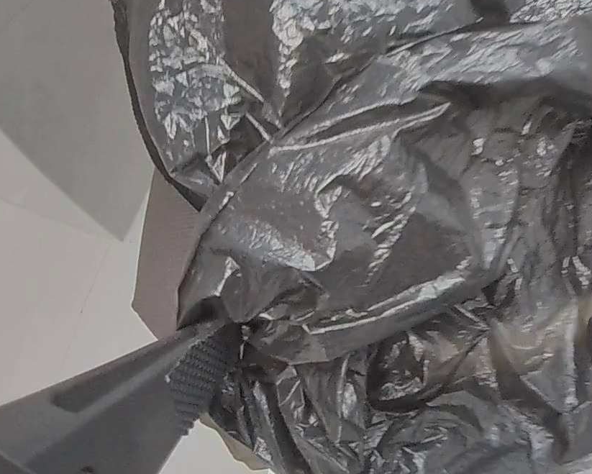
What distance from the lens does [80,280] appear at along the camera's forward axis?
2.240ft

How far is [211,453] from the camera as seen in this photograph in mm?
538

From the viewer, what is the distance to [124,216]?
677 millimetres

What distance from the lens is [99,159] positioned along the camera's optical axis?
0.58 metres

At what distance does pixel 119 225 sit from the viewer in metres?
0.67

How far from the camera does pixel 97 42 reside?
501 millimetres

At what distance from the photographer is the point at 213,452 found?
1.766 ft

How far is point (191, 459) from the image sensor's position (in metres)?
0.54

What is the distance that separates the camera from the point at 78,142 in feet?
1.75

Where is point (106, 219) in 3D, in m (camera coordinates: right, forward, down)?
(-0.324, 0.637, -0.019)
